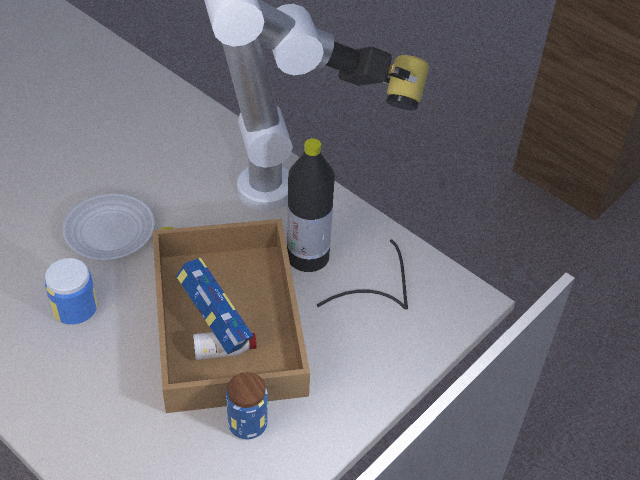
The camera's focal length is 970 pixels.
- camera distance difference the spot at pixel <213, 62> vs the box seen at <214, 305> (m): 2.06
- camera distance difference the spot at pixel <602, 123> vs the jar seen at <407, 89> (m): 1.11
- camera distance difference the spot at pixel <36, 5> vs the spot at pixel <266, 383> (m): 0.84
- range the jar seen at <407, 89> to the box seen at <214, 305> (m): 0.59
- measured depth of the spot at pixel <177, 263> (m): 1.97
- viewer distance to the spot at pixel <242, 316> (m): 1.89
- the spot at pixel <336, 290> depth (m): 1.94
- 3D distance between the spot at pixel <266, 383> and the spot at pixel <602, 123> (m): 1.78
